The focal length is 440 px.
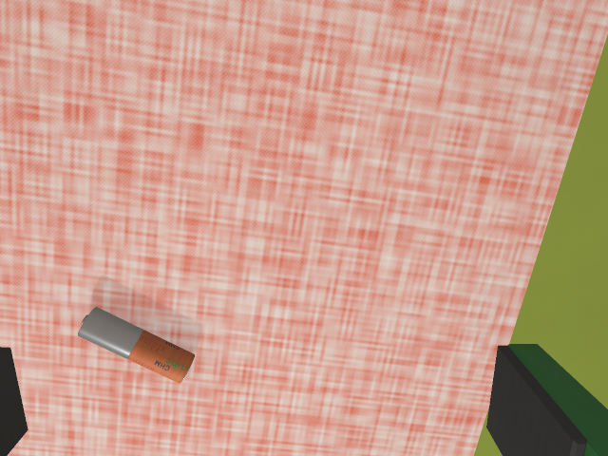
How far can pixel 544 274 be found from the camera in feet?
0.69

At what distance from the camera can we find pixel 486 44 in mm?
180

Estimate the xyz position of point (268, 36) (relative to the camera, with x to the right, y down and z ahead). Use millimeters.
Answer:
(-14, -76, 175)

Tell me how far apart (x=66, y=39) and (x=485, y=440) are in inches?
10.73

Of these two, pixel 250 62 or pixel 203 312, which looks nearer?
pixel 250 62

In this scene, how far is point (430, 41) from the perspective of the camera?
7.03 inches

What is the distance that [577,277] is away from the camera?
0.21 m

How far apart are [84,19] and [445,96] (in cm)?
14.7

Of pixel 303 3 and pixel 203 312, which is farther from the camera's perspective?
pixel 203 312

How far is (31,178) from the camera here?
186 millimetres

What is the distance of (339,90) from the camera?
0.597 ft

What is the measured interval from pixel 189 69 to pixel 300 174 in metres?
0.06

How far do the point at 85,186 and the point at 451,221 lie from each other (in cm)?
16.1

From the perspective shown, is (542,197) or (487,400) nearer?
(542,197)

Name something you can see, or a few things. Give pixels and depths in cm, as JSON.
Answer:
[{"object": "battery", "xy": [136, 344], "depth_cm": 19.5}]

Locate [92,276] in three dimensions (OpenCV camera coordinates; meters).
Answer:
(-0.095, 0.022, 0.199)

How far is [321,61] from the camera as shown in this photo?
179 mm

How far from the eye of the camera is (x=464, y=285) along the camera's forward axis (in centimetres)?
20.9
